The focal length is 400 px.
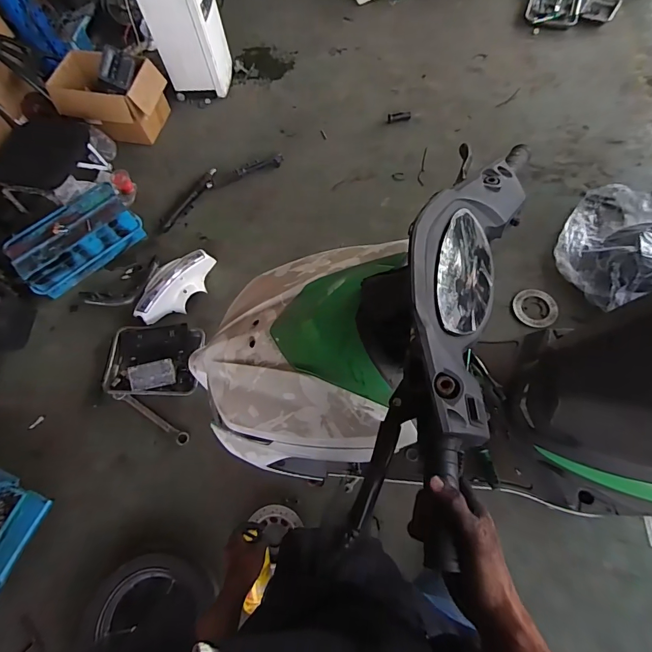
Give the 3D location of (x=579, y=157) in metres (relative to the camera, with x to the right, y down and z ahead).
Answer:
(1.244, -0.832, 1.966)

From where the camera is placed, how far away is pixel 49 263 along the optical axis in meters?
1.692

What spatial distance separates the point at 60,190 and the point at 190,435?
4.280ft

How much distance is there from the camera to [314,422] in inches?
25.64

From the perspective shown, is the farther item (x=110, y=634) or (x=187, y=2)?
(x=187, y=2)

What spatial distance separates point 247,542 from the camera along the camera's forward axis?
74.9cm

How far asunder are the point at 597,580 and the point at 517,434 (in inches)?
28.46

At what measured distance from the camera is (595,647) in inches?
49.66

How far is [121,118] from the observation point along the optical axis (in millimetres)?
2094

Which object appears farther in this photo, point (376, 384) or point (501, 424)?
point (501, 424)

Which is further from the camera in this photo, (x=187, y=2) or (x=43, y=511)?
(x=187, y=2)

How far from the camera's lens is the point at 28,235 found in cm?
176.0

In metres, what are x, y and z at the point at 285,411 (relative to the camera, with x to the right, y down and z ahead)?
(-0.070, 0.143, 0.679)

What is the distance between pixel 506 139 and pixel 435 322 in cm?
202.6

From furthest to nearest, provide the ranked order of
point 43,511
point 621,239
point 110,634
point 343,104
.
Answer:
point 343,104
point 621,239
point 43,511
point 110,634

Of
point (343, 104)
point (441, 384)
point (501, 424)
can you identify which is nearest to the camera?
point (441, 384)

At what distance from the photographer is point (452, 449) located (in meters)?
0.422

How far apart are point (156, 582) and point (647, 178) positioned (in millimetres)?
2667

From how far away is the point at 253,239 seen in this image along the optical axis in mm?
1904

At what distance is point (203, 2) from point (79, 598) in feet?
8.698

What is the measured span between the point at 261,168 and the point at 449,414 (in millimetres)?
1952

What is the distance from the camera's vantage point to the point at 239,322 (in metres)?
0.785

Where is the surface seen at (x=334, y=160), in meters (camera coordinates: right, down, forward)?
(0.045, -0.861, 2.059)
